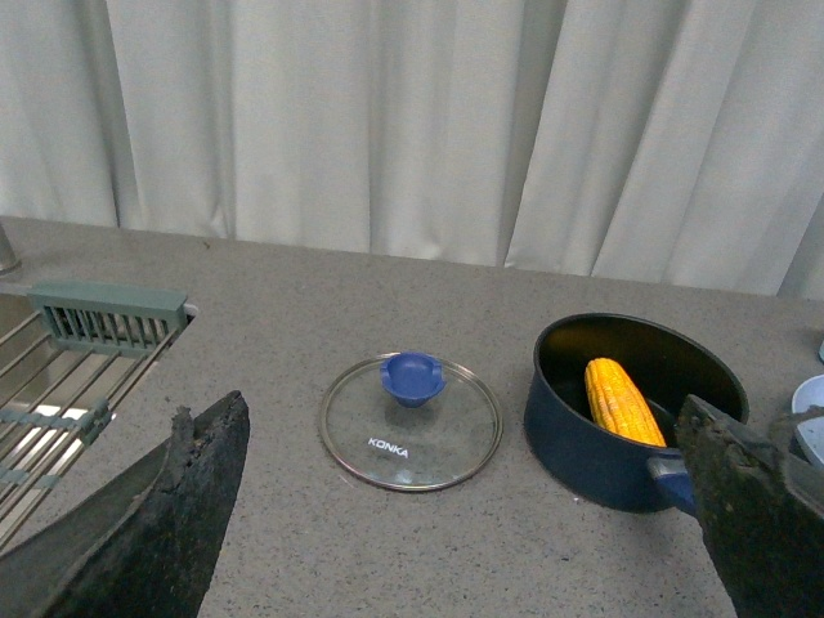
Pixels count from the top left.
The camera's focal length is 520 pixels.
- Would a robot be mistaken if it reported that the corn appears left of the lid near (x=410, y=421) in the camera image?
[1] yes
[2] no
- 1
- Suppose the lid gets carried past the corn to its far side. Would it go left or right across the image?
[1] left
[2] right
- 2
